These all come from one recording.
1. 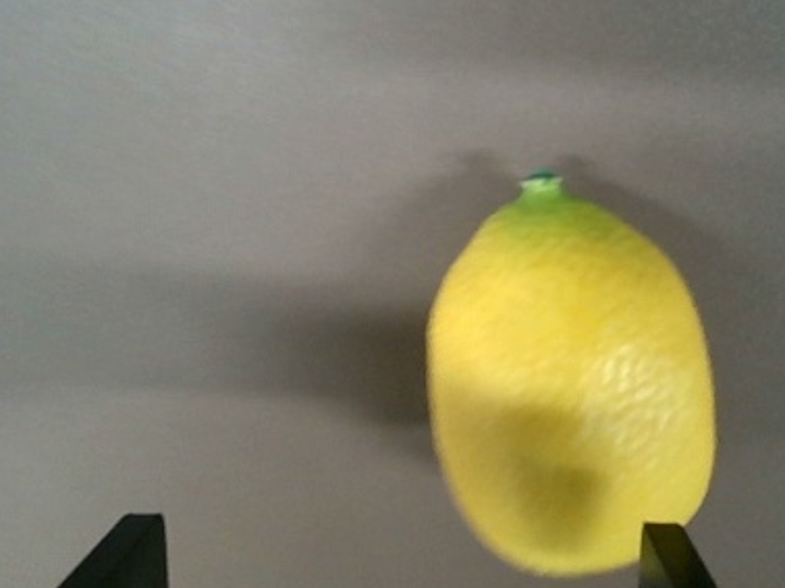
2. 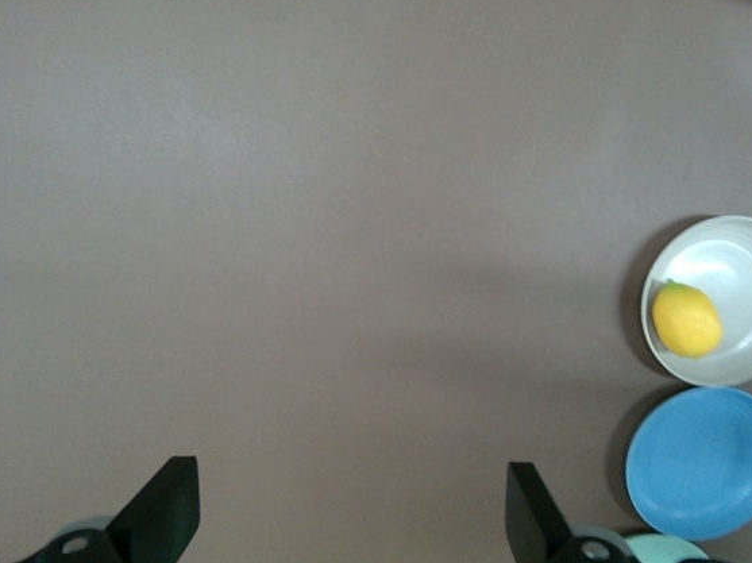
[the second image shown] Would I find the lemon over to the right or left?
right
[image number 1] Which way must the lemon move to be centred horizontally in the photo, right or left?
left
